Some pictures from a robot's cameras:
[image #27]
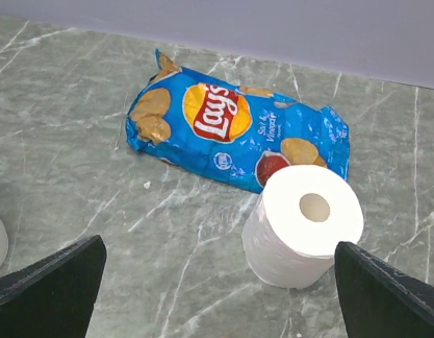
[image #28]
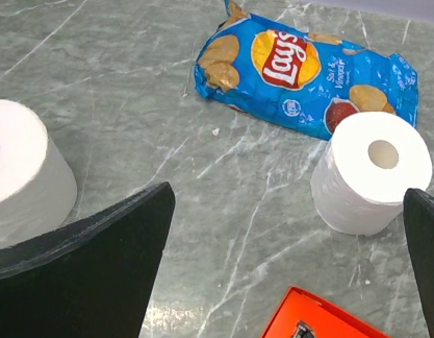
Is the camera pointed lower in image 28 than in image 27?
yes
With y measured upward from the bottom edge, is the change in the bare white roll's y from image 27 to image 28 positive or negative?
positive
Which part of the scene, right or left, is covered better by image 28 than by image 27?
left
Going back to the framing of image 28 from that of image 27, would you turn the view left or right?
left
